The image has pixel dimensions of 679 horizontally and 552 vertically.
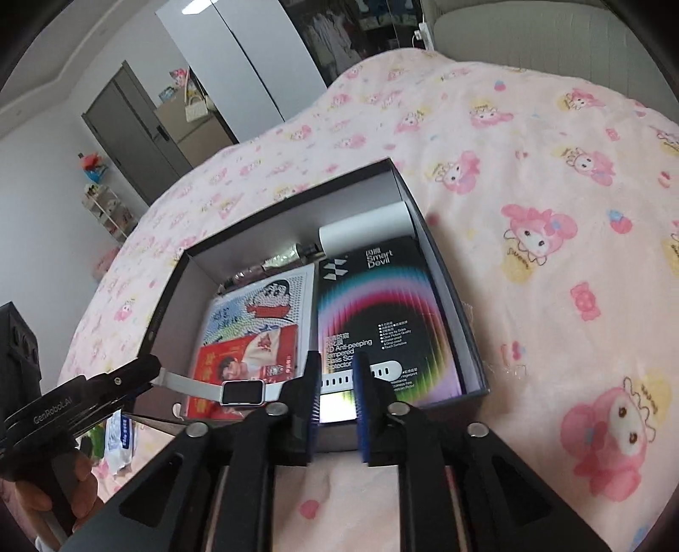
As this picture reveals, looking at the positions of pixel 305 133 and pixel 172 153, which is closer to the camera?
pixel 305 133

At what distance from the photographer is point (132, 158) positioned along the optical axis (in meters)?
1.923

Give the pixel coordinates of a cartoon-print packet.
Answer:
(263, 306)

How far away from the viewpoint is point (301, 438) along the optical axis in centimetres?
7.3

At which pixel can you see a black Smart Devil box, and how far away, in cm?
[382,306], 21.8 cm

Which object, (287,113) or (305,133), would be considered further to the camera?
(287,113)

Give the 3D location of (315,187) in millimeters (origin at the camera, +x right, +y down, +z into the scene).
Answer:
(-22, -111, 265)

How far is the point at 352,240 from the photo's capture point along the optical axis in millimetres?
272

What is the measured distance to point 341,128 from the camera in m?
0.654

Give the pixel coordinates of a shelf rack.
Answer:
(106, 204)

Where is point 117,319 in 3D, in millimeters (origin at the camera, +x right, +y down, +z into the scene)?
(-590, 77, 520)

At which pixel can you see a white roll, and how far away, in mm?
(365, 225), 268 mm

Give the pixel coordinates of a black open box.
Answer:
(395, 174)

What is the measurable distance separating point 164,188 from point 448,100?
297.7 cm

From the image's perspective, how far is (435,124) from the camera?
39.6 centimetres

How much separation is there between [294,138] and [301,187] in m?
0.398

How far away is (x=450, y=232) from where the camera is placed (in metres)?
0.261

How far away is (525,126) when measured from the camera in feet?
0.851

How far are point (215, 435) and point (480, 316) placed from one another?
0.679 feet

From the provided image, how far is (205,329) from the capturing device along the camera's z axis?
0.305 meters

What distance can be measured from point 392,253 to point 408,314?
73mm

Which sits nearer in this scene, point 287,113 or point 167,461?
point 167,461

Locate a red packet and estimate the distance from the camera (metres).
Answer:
(246, 361), 0.239 metres
